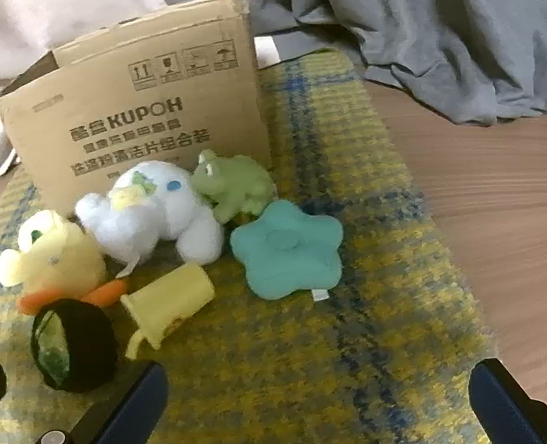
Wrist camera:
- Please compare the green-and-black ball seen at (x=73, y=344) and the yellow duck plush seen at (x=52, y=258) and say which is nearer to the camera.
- The green-and-black ball
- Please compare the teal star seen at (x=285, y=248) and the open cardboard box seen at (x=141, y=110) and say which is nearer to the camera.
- The teal star
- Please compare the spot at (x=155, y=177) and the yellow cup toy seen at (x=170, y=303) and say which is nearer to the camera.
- The yellow cup toy seen at (x=170, y=303)
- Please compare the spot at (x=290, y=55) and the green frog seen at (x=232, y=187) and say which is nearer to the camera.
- The green frog seen at (x=232, y=187)
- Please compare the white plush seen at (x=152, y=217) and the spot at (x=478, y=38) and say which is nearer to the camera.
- The white plush seen at (x=152, y=217)
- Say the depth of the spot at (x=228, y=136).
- ~12.1 inches
